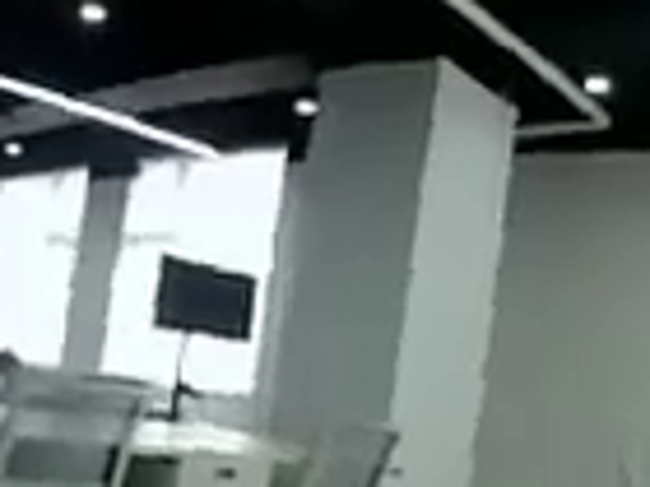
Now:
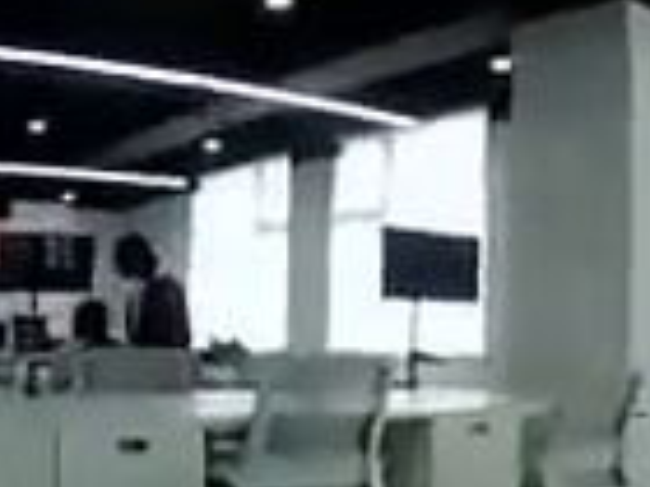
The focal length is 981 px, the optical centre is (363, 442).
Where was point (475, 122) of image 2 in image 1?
[273, 161]
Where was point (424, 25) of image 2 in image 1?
[236, 58]
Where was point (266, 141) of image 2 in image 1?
[67, 153]
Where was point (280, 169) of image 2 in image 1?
[77, 182]
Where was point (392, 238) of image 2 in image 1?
[171, 268]
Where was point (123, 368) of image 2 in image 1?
out of view
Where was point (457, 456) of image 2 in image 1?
out of view
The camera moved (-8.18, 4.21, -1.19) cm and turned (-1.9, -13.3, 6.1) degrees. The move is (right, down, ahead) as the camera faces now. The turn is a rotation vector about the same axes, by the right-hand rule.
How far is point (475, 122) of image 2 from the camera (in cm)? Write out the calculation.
Same point in image 1: (273, 161)
Lens distortion: too large to triangulate
Depth by eye ~ 614.6 cm
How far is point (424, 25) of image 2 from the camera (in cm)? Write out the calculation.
Same point in image 1: (236, 58)
Lens distortion: too large to triangulate
Depth by eye ~ 516.9 cm
